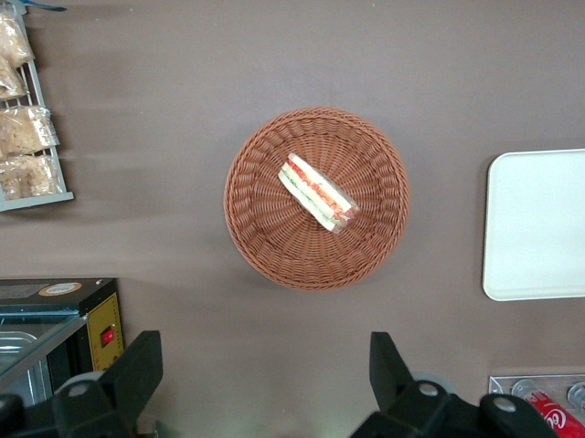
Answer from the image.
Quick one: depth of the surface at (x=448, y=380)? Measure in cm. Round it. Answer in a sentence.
The range from the camera to the surface at (x=448, y=380) is 68 centimetres.
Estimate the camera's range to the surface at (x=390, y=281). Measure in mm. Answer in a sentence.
The distance between the lens and the surface at (x=390, y=281) is 642 millimetres.
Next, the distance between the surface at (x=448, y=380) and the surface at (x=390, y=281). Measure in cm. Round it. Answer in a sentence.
The 3D distance between the surface at (x=448, y=380) and the surface at (x=390, y=281) comes to 24 centimetres.
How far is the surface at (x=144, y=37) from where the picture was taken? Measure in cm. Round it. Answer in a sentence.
The camera sees the surface at (x=144, y=37) at a depth of 57 centimetres.
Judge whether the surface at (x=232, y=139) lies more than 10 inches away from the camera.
Yes
